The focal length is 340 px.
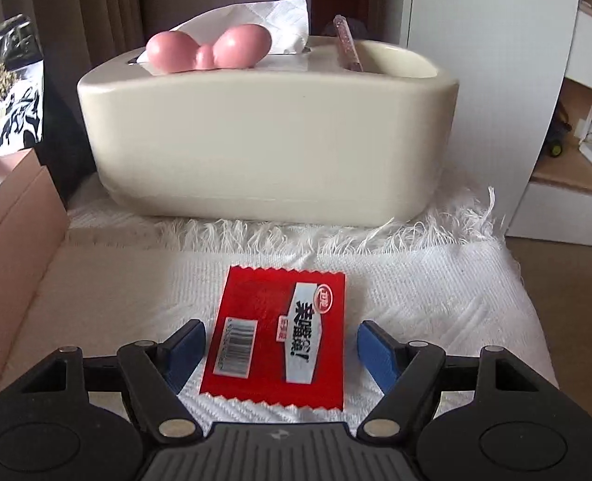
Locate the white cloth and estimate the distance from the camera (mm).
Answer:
[438,302], 175 mm

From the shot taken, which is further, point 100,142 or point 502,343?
point 100,142

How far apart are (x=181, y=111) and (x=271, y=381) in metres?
0.139

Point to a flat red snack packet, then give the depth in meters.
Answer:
[276, 339], 0.155 meters

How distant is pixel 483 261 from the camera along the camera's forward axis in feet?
0.632

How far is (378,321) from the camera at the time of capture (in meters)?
0.167

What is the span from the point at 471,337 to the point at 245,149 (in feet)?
0.506

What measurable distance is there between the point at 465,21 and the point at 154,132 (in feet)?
2.434

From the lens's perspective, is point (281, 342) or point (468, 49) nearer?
point (281, 342)

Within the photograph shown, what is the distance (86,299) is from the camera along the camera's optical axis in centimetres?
17.0

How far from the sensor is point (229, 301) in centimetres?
16.9

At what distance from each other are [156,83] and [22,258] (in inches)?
5.00

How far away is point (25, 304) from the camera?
0.515ft

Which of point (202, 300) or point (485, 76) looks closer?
point (202, 300)

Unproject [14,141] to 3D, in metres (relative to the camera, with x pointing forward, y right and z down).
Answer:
(0.197, -0.219, -0.079)

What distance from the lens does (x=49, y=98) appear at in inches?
7.50

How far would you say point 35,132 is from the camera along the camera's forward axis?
0.639 ft

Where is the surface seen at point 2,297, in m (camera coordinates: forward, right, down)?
(0.136, -0.158, 0.030)

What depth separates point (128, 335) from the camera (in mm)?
156

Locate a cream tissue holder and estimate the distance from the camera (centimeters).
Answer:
(266,135), 17.3 centimeters
